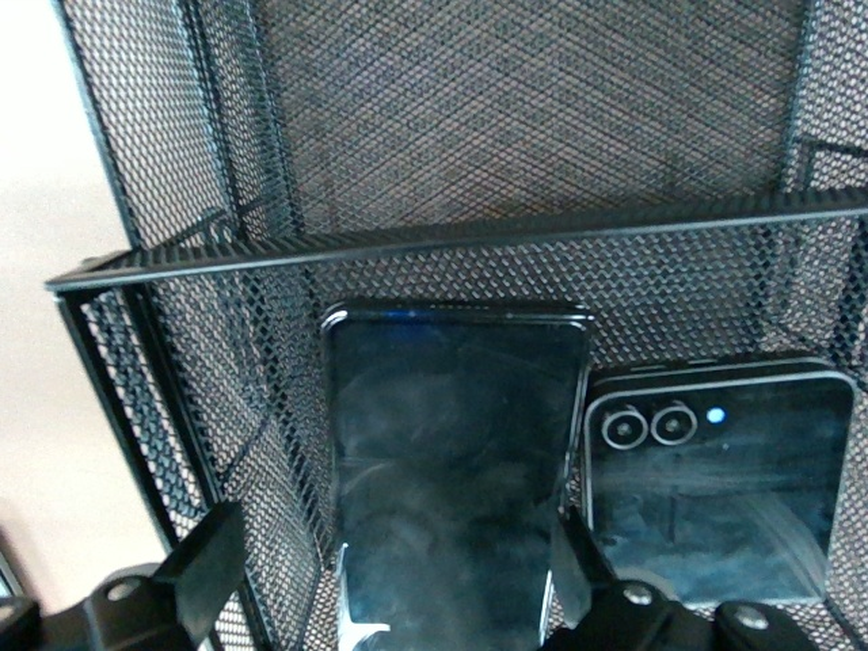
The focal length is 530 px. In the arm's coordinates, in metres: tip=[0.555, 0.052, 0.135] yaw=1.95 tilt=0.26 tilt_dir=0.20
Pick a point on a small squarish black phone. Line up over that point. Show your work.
Small squarish black phone: at (712, 460)
Where the gripper would land: (402, 518)
Error right in the picture ≈ 0.088 m
Error up in the picture ≈ 0.026 m
Picture right, in the arm's axes = (cos(yaw), sin(yaw)) = (cos(1.95), sin(1.95)) = (-0.370, 0.929)
Picture up, in the arm's axes = (-sin(yaw), cos(yaw)) = (-0.929, -0.370)
Move = error right × picture right + error up × picture up = 0.088 × (-0.370, 0.929) + 0.026 × (-0.929, -0.370) = (-0.057, 0.072) m
Goal = tip + move = (0.555, 0.052) + (-0.057, 0.072) = (0.498, 0.124) m
Length of the move = √((-0.057)² + 0.072²) = 0.092 m
Lined up already (within 0.02 m)? 0.092 ≥ 0.02, so no
